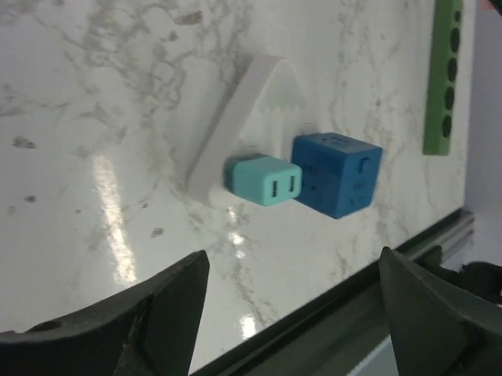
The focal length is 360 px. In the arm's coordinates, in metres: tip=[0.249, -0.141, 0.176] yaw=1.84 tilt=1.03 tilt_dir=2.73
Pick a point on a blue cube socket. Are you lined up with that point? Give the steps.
Blue cube socket: pixel (340, 164)
Where the gripper would land if it went straight down: (134, 214)
Gap right in the image: about 0.130 m
Gap up in the image: about 0.035 m
Image right, in the arm's axes = (cos(yaw), sin(yaw)) = (cos(1.84), sin(1.84)) = (-0.266, 0.964)
Image up, in the arm's axes = (-sin(yaw), cos(yaw)) = (-0.964, -0.266)
Move = gap right * image right + gap up * image up = 0.130 * (-0.266, 0.964) + 0.035 * (-0.964, -0.266) = (-0.068, 0.116) m
Goal = tip + move = (0.249, -0.141) + (-0.068, 0.116) = (0.181, -0.025) m
Length of the move = sqrt((-0.068)^2 + 0.116^2) = 0.134 m
Lined up (within 0.02 m)? 0.134 >= 0.02, so no
